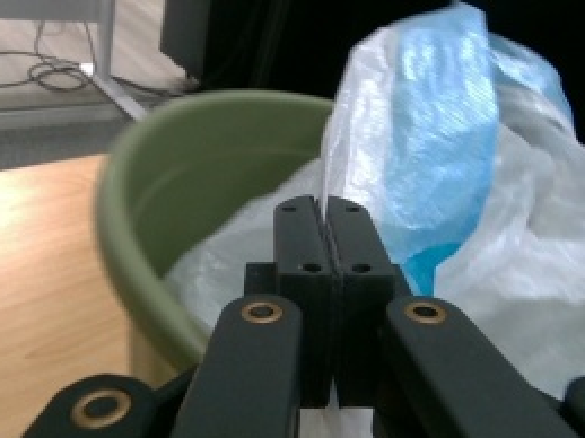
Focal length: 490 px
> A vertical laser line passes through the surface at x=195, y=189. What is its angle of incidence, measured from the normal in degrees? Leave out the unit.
80
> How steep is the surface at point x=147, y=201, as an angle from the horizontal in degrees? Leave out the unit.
83
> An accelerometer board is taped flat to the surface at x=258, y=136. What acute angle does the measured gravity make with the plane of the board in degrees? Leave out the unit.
7
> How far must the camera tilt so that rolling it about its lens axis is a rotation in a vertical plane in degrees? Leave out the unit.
33
